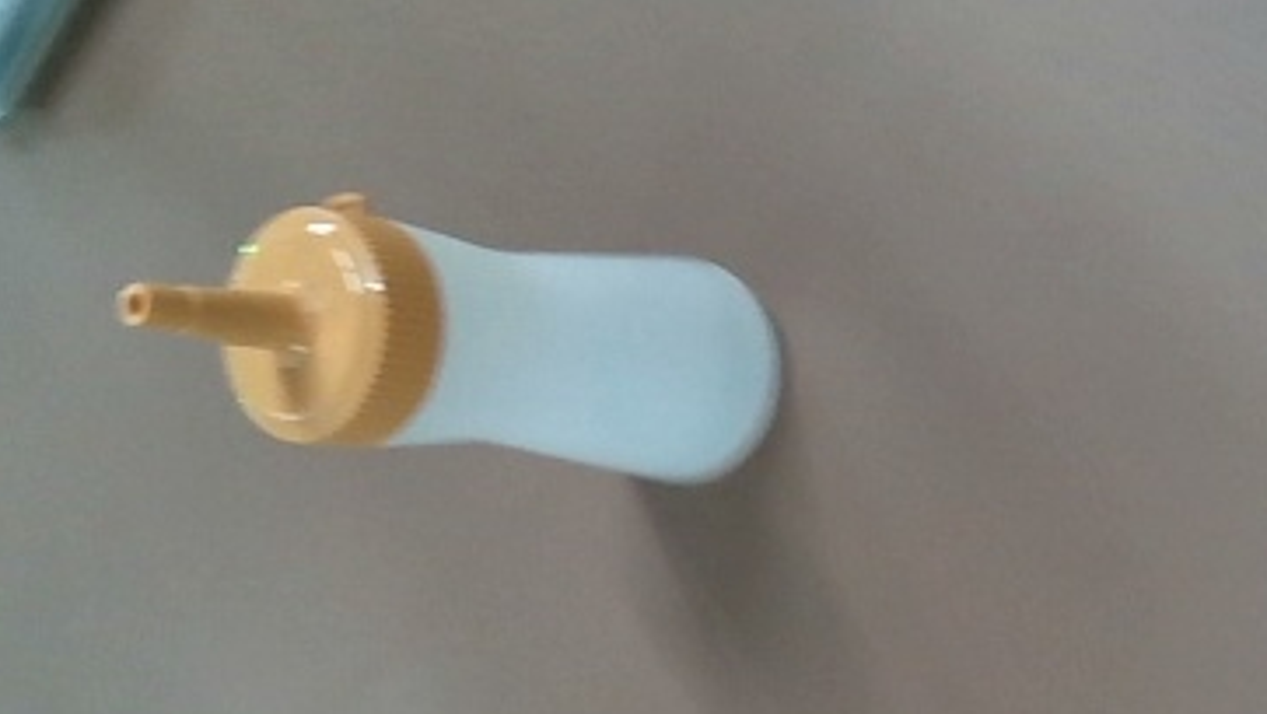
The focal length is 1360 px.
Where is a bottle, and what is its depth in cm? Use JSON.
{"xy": [372, 330], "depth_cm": 28.9}
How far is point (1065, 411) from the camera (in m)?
0.372
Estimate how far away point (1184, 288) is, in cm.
35.7
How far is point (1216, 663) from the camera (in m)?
0.348
